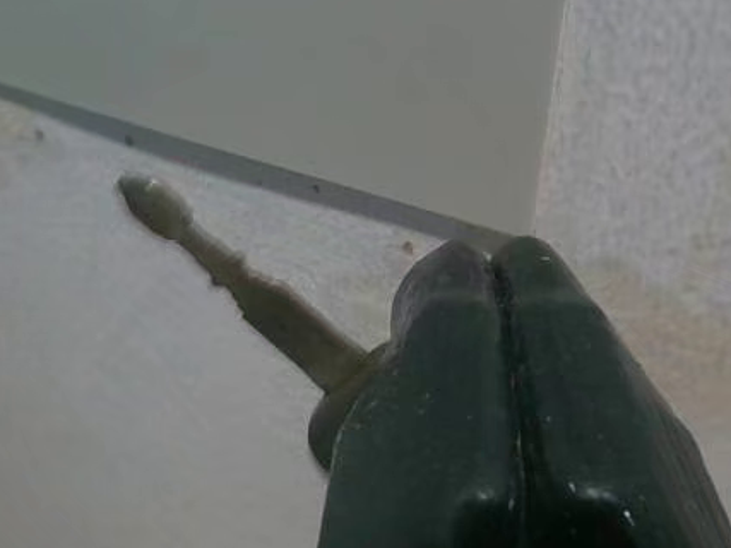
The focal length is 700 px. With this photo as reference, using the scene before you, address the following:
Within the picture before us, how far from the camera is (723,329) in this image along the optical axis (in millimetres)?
140

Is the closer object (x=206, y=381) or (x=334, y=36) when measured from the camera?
(x=334, y=36)

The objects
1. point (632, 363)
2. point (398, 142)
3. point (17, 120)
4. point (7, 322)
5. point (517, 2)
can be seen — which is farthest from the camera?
point (7, 322)

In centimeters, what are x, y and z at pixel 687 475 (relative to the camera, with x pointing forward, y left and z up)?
(5.9, -2.8, -1.7)

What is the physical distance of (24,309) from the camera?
0.31 metres

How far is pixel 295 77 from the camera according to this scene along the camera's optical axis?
166mm

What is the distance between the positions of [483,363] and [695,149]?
8.5 centimetres

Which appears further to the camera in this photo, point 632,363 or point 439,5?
point 439,5

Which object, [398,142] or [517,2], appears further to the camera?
[398,142]

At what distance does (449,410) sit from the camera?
0.201 feet

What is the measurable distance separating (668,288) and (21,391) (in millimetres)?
308

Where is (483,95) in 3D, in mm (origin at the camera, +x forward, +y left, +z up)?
(142, -25, 37)

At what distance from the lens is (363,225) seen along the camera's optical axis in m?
0.18

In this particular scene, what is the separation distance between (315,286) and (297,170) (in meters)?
0.03

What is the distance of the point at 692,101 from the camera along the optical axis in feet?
0.40

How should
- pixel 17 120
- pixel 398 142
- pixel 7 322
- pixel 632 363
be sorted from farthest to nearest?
1. pixel 7 322
2. pixel 17 120
3. pixel 398 142
4. pixel 632 363

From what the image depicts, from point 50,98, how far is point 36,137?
0.02 metres

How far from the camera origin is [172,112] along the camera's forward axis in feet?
0.65

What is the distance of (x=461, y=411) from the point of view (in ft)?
0.20

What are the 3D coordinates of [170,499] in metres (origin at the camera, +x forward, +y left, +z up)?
(0.309, 0.081, -0.094)

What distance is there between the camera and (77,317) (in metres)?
0.28

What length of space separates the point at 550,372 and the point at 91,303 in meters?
0.24

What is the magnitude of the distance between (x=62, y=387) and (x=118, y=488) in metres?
0.05
